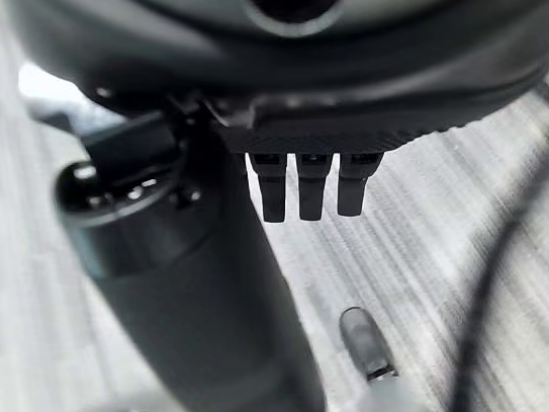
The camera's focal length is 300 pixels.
The z-distance from the camera to the surface at x=48, y=356 is 62.6 cm.
The estimated distance from the surface at x=334, y=381 to the surface at x=48, y=356 is 58.4 cm.
Depth comparison of the surface at x=402, y=130 and the surface at x=524, y=234: the farther is the surface at x=524, y=234.
The range from the camera to the surface at x=33, y=403 is 60.0 cm.
The surface at x=362, y=303 sits 54.4 cm from the camera.
Relative to the camera, the surface at x=334, y=381 sits at a depth of 51.0 cm.
The distance between the lens and the surface at x=438, y=213 is 56.8 cm.
Measured point to point, the surface at x=438, y=213 and the surface at x=33, y=403 are 88.0 cm apart.
